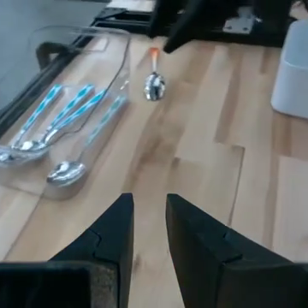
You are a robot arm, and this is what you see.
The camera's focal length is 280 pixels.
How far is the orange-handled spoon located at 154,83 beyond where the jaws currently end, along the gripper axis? 40.8 centimeters
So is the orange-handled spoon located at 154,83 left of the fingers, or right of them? right
